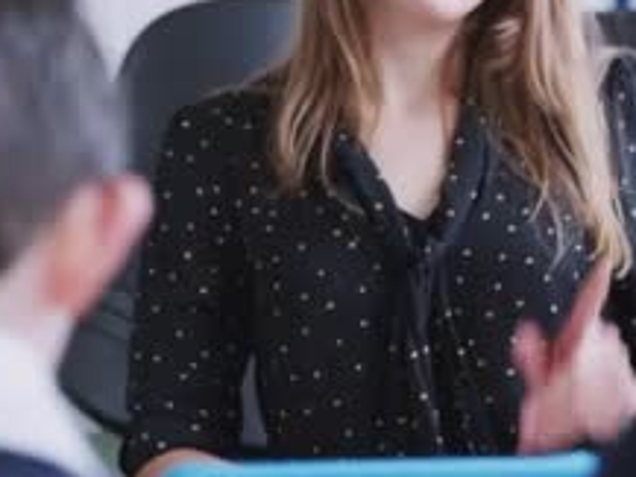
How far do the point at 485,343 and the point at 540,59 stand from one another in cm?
25

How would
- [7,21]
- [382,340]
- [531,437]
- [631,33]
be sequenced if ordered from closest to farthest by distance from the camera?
[7,21]
[531,437]
[382,340]
[631,33]

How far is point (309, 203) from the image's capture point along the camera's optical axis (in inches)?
55.6

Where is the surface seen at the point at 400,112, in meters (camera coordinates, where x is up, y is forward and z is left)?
(0.11, 1.47, -0.07)

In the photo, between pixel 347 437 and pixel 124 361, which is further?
pixel 124 361

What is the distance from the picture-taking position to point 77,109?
2.15ft

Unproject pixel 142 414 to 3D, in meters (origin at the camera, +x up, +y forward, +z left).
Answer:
(-0.15, 1.43, 0.15)

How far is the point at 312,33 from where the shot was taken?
149 cm

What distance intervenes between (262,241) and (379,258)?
0.33 ft

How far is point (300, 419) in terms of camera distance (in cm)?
142

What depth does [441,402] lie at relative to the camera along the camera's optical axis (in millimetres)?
1402

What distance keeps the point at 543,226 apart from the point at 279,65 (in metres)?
0.28

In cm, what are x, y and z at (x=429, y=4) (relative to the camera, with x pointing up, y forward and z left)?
(20, 144, -9)

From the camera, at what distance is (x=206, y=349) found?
145 cm

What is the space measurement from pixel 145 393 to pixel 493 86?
395mm

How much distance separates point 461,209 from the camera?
138 cm

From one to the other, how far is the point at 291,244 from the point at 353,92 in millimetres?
144

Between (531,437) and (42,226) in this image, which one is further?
(531,437)

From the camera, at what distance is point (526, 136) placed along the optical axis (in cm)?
144

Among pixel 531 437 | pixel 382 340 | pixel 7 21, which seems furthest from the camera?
pixel 382 340

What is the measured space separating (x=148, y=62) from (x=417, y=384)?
60 cm

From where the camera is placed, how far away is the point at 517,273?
1.40m

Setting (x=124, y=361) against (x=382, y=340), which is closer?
(x=382, y=340)
